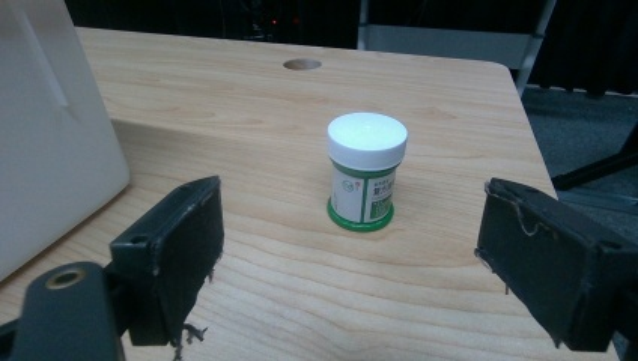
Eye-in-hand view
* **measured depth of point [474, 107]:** 31.3 cm
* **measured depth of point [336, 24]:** 167.6 cm
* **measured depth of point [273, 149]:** 25.4 cm
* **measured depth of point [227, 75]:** 38.8 cm
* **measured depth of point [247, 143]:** 26.1 cm
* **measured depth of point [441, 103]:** 32.3 cm
